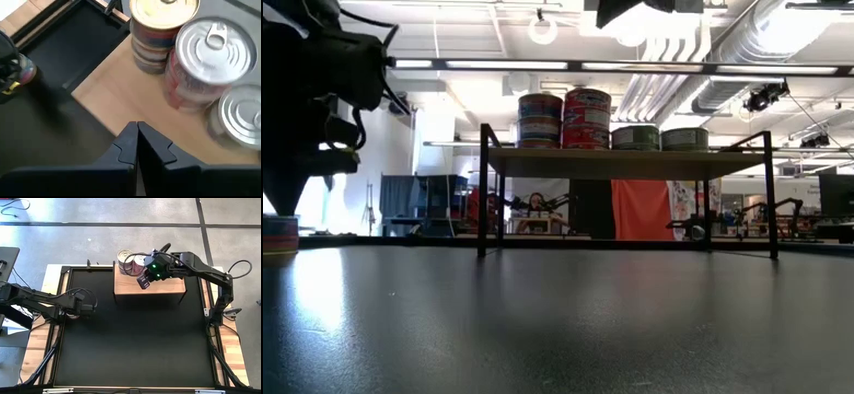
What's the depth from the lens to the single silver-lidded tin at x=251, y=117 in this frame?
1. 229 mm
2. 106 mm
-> 1
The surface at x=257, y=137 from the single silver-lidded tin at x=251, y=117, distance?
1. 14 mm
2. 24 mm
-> 2
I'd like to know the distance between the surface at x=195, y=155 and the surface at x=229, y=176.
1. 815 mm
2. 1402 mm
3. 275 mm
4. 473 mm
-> 3
